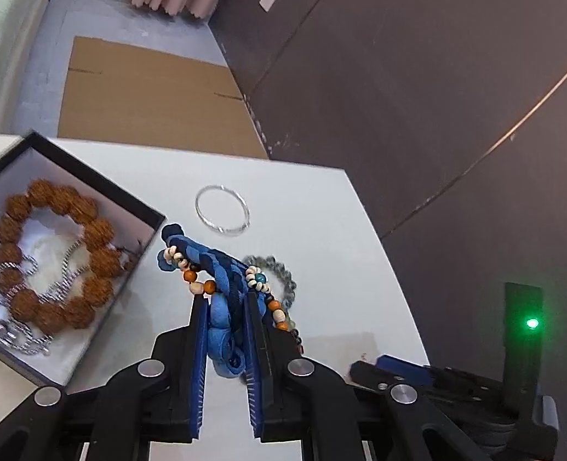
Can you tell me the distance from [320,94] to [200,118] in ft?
1.345

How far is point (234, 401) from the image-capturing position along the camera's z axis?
21.3 cm

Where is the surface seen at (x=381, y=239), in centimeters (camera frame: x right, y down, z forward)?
(24.8, 2.4, 82.6)

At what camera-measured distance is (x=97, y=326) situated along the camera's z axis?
0.169 metres

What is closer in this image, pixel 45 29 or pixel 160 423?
pixel 160 423

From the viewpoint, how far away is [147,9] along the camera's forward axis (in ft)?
4.295

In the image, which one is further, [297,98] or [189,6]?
[189,6]

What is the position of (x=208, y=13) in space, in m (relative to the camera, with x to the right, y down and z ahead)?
(-0.338, -1.108, 1.438)

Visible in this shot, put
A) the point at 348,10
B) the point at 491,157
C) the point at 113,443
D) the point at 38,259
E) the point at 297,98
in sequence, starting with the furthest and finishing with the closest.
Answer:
the point at 297,98
the point at 348,10
the point at 491,157
the point at 38,259
the point at 113,443

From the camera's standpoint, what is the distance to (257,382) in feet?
0.252

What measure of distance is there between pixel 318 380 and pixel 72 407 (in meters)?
0.058

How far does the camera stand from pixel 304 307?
29.6cm

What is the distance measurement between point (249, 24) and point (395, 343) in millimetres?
1370

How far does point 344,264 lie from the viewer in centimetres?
35.7

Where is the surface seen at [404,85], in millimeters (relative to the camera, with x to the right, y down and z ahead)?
(318, -353, 756)

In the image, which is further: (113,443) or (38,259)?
(38,259)

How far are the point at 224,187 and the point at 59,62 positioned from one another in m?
0.984

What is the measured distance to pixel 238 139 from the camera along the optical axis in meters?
1.117

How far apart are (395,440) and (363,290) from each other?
11.94 inches

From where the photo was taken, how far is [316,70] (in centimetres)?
97.6

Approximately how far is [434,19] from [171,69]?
94.7 centimetres

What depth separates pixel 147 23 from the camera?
123.7 centimetres

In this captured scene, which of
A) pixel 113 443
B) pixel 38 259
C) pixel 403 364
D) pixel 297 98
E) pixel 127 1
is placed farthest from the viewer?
pixel 127 1
